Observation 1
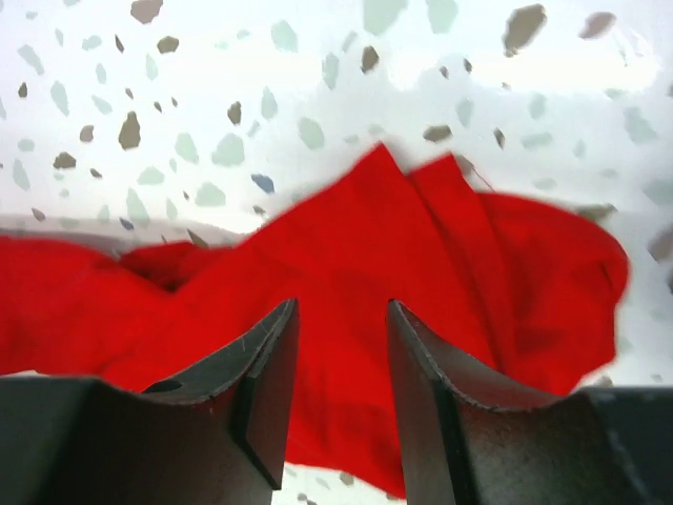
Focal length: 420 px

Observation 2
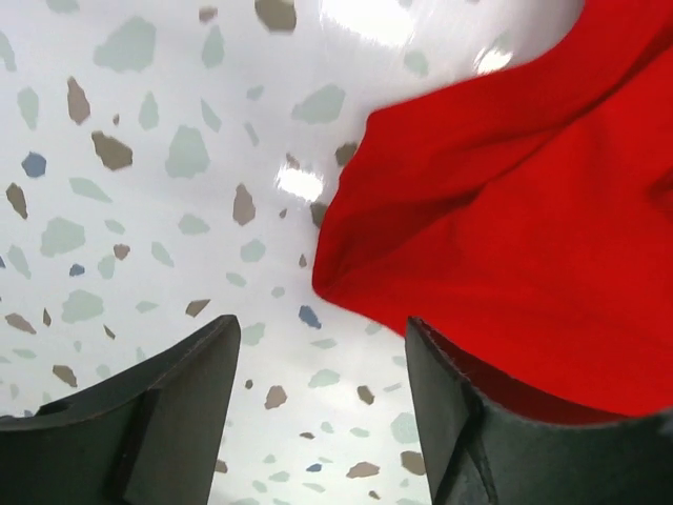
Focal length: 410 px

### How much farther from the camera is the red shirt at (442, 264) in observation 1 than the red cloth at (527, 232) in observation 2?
1.8 inches

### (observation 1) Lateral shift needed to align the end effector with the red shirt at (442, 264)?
2.1 inches right

